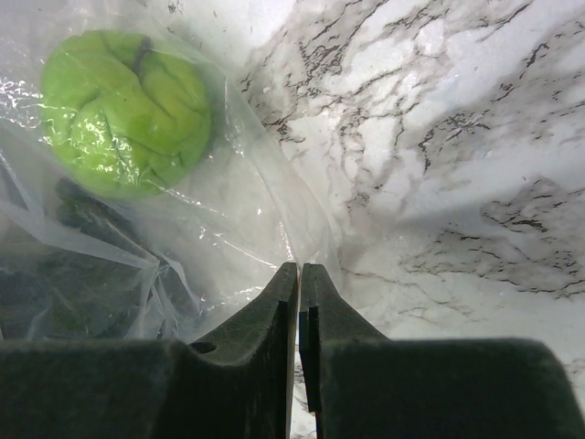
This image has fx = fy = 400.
Operator: Tell me the distance from the camera to the spot at pixel (477, 110). Round it. Don't use digits.
Robot: five inches
Operator: Tell me the distance from the camera to the spot at pixel (392, 136). Round it. Don't use digits.
Robot: six inches
Operator: Tell me the distance from the camera to the spot at pixel (59, 134). Round it. Don't use digits.
Robot: six inches
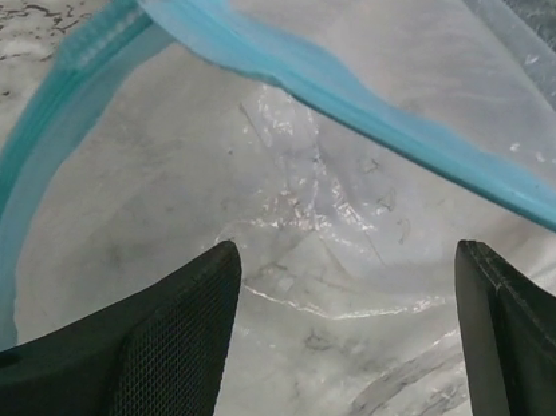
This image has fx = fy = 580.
Operator: Tell me the distance from the camera to the spot at pixel (201, 360). Round it. Don't use digits.
Robot: five inches
Operator: Tell me the distance from the camera to the spot at pixel (414, 337). Round it. Don't use digits.
Robot: nine inches
Operator: Tell me the distance from the camera to the spot at pixel (276, 133). Round it. Don't use digits.
Robot: seven inches
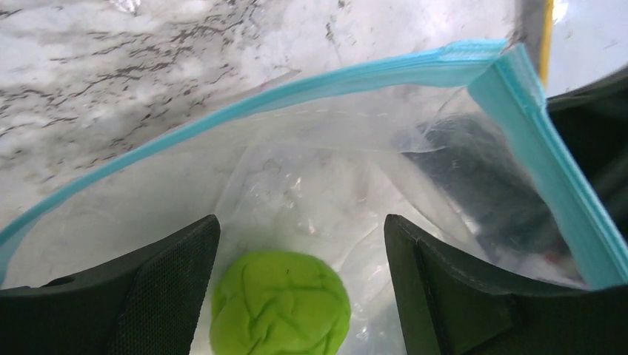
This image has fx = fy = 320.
Operator: Tell me the distance from the camera to the spot at pixel (476, 325). Round it. Don't use digits.
Robot: three inches
Operator: Tell me the distance from the camera to the spot at pixel (413, 333). Round it. Don't use digits.
Robot: four inches
Operator: Tell me the distance from the camera to the spot at pixel (503, 19). Round it. Don't use digits.
Robot: eleven inches
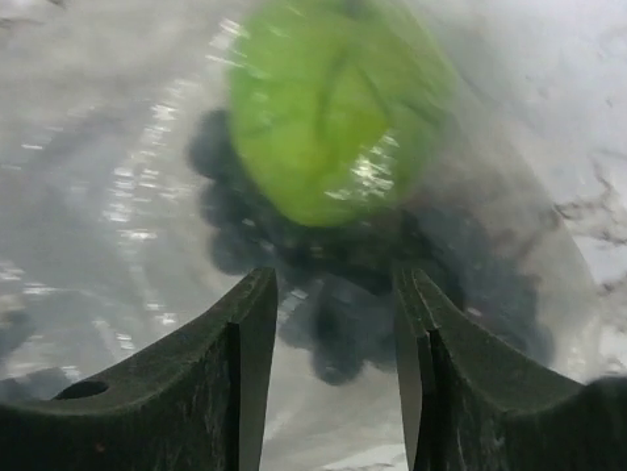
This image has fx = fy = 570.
Operator: Tell me the distance from the camera to the spot at pixel (281, 400). Round it. Don't use digits.
Robot: eleven inches
Operator: Tell me the distance from the camera to the spot at pixel (143, 257). Round it. Don't use digits.
Robot: eleven inches
Operator: Tell me the distance from the camera to the spot at pixel (473, 365). Round it. Don't use digits.
Robot: three inches
